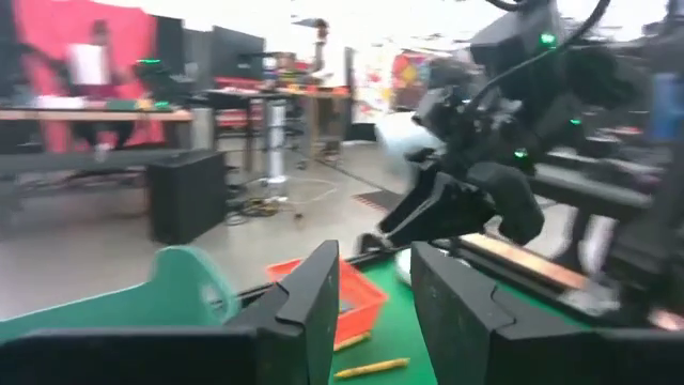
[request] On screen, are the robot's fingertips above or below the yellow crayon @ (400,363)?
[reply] above
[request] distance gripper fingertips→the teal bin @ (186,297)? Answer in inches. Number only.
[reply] 15.5
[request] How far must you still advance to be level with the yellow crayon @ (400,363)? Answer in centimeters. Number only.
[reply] 23.6
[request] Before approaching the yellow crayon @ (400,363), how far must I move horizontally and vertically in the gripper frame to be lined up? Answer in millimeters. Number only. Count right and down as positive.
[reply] [+58, +286]
